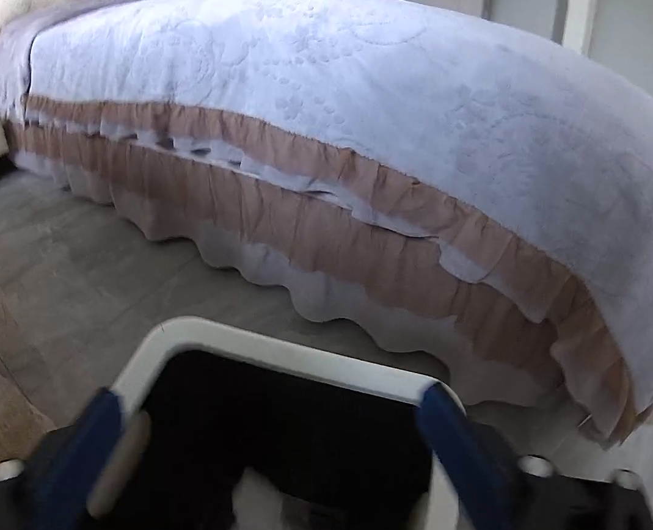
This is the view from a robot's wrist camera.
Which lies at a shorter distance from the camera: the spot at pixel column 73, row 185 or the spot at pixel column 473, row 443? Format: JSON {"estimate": "spot at pixel column 473, row 443"}
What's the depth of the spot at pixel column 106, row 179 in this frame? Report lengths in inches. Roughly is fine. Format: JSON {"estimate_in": 28}
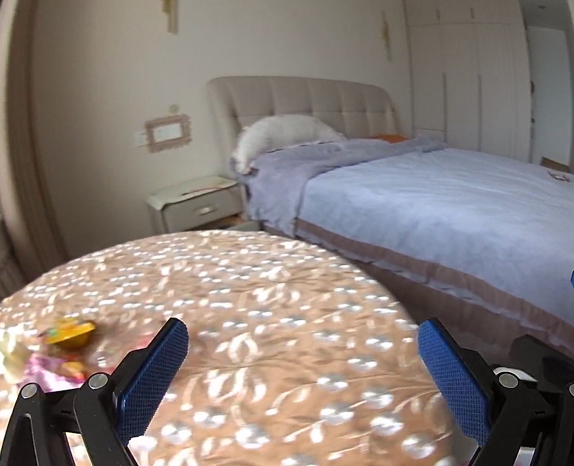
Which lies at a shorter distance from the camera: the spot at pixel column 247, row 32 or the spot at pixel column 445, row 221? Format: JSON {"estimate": "spot at pixel column 445, row 221"}
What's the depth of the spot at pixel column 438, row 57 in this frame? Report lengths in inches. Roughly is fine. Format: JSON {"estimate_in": 98}
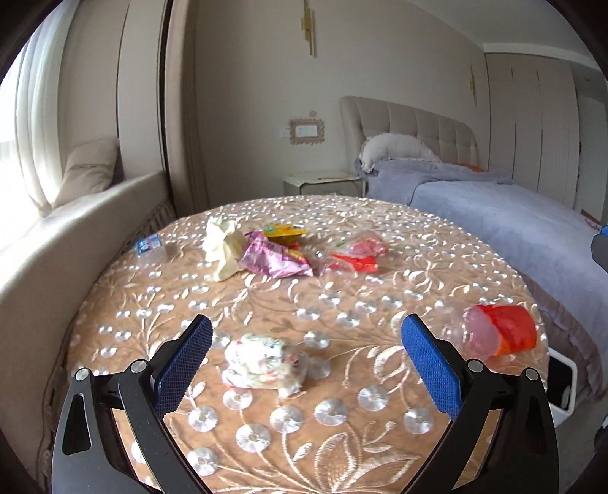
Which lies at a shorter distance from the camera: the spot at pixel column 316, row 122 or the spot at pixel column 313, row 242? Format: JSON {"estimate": "spot at pixel column 313, row 242"}
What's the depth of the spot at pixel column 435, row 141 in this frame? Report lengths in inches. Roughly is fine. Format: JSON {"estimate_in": 72}
